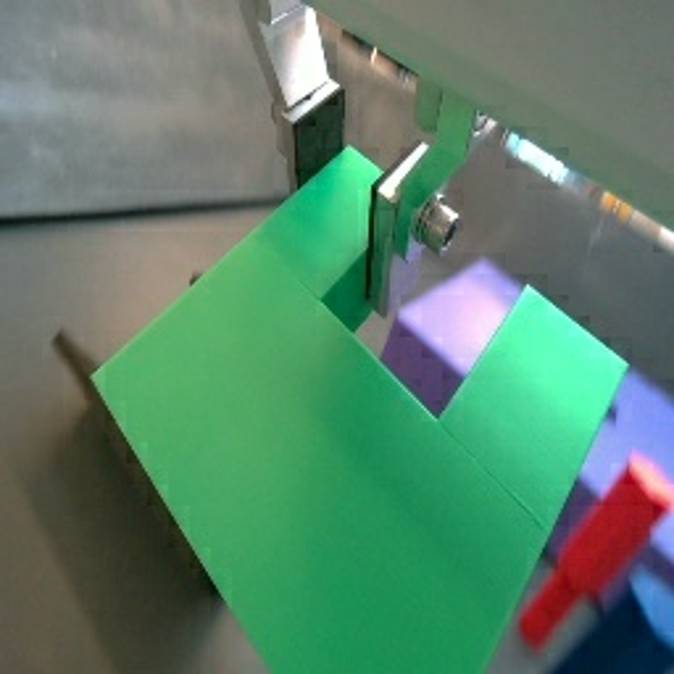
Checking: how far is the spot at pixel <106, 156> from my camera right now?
36 centimetres
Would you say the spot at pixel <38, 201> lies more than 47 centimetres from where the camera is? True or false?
False
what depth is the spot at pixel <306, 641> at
8 centimetres
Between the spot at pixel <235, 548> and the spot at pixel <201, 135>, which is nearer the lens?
The spot at pixel <235, 548>
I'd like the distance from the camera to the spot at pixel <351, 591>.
8 centimetres
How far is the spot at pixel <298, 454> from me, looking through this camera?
10 centimetres
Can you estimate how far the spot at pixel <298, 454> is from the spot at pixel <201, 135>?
42 centimetres
